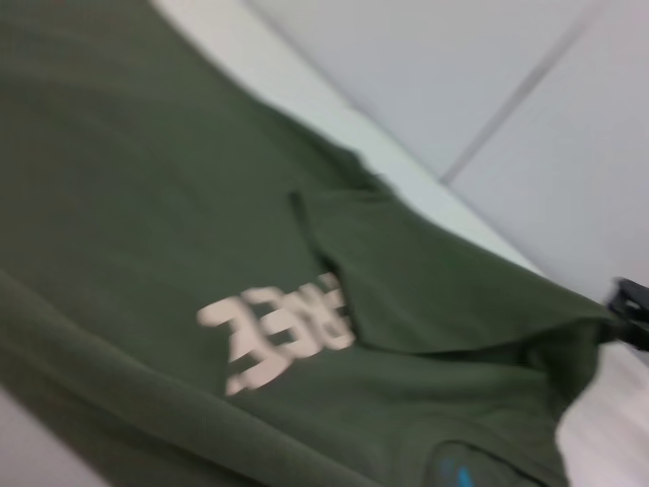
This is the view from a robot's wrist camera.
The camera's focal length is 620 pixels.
I want to know how far the spot at x=585, y=209 is from the camera. (Unit: inches) Number only. 32.0
Depth reading at the spot at x=580, y=436? (Unit: inches) Number only. 20.0
How far is the spot at x=118, y=272 from where the picture was taken? (Unit: inches) Number only. 12.3
Estimate how far from the lens the spot at x=235, y=150 is. (Unit: inches) Number only. 20.5
Estimate the distance between the camera and the spot at x=442, y=172. (Unit: inches) Number only. 35.4
Distance between the spot at x=580, y=436 and the spot at x=442, y=172 please
(Unit: inches) Number only. 18.6
Estimate the camera's range to the spot at x=404, y=81. (Unit: inches) Number only. 36.0
Estimate the camera's range to the spot at x=369, y=56. (Unit: inches) Number only. 36.8
